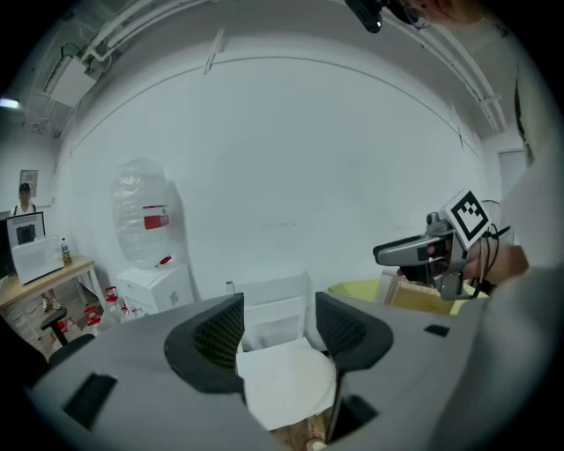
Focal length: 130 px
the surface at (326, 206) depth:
63 cm
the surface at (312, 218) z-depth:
63 cm
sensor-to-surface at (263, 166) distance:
57 cm
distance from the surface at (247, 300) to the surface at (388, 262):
52 cm
